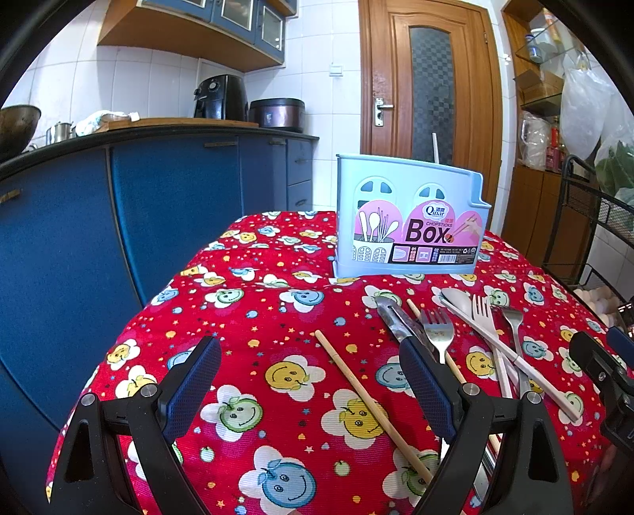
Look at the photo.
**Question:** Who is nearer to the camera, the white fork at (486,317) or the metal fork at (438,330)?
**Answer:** metal fork

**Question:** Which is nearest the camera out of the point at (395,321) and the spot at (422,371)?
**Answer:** spot at (422,371)

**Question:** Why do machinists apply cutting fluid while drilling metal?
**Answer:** It cools and lubricates the drill bit so that it cuts cleanly and lasts longer.

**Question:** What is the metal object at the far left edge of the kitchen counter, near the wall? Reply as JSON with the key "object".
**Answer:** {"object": "bowl"}

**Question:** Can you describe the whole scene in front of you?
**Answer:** I'm in a kitchen, looking across a table covered with a bright red cloth printed with smiling flowers. Forks, chopsticks and other utensils lie loose on it in front of a light blue and pink box. Behind the table are blue cabinets, white wall tiles and a wooden door.

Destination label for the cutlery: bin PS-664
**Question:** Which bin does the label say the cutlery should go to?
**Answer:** Bin PS-664

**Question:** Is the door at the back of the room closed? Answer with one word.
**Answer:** Yes

